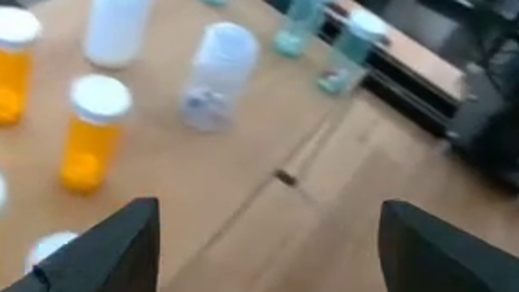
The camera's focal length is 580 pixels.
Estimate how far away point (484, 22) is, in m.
2.473
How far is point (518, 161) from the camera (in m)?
0.676
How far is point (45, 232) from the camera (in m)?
0.271
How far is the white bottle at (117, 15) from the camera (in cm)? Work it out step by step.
Actual size ≈ 3.3 cm
Edge pixels: (92, 10), (146, 21)
Size in pixels = √((146 − 92)² + (21 − 10)²) = 55 px
Depth = focal length × actual size ÷ size in pixels = 580 × 3.3 ÷ 55 = 34.8 cm
